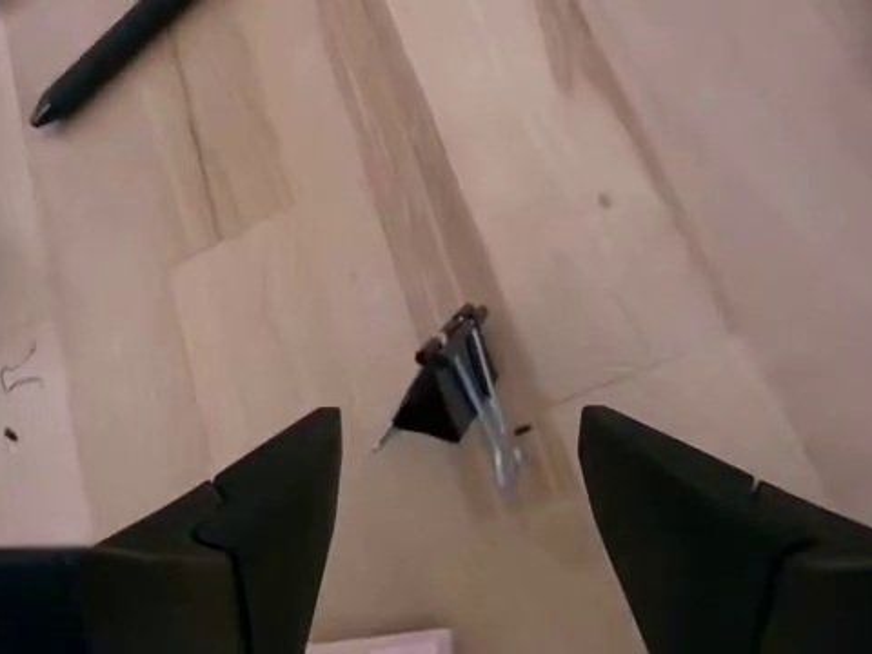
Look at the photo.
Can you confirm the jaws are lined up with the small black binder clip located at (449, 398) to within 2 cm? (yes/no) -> yes
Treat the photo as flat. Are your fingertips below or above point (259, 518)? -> above
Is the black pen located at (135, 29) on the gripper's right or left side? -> left
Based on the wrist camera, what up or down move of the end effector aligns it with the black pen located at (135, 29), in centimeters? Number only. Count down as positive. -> -8.1
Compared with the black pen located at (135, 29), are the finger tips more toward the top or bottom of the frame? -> bottom
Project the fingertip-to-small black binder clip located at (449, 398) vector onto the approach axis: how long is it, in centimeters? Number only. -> 3.0
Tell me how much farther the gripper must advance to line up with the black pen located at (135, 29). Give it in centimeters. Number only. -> 12.4
